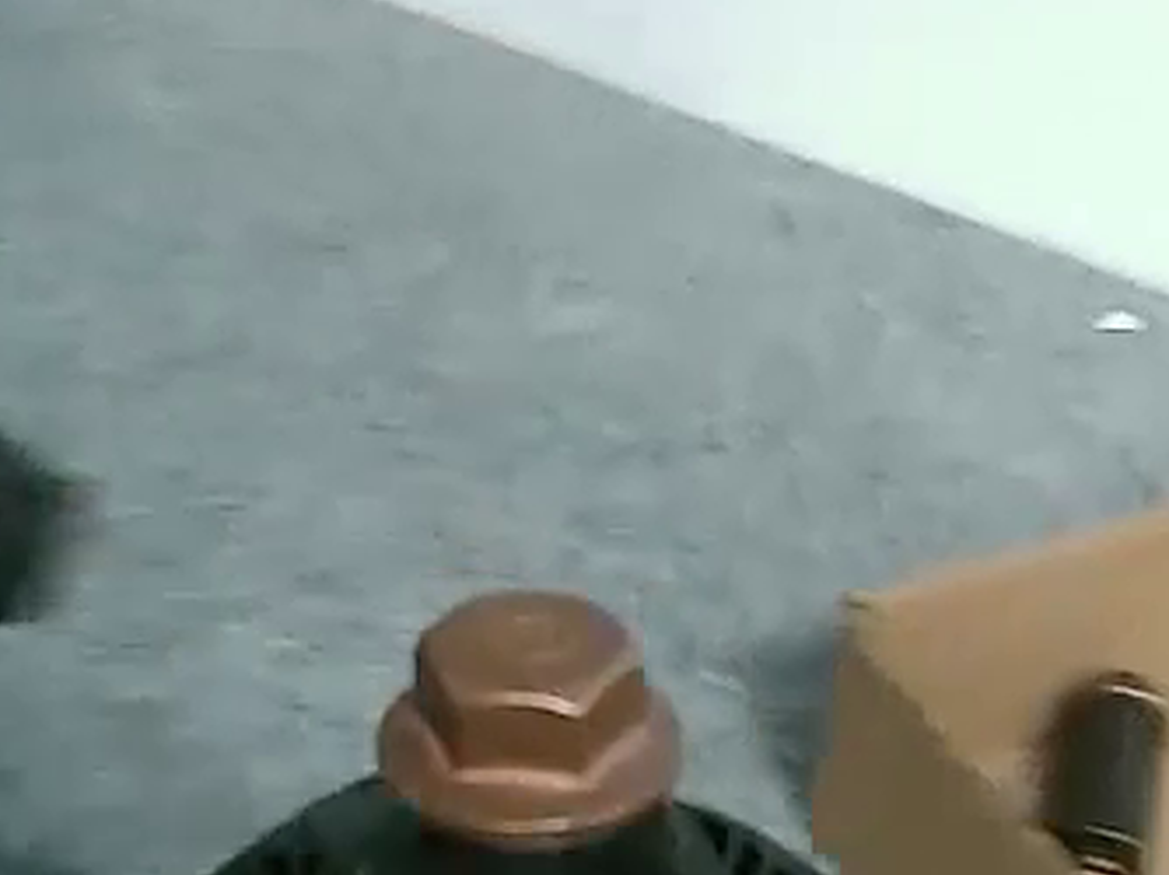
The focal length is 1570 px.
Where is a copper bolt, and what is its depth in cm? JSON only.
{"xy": [530, 743], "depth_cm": 9.6}
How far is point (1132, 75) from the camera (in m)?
0.454
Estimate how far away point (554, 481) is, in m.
0.360
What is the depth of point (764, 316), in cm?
43.4
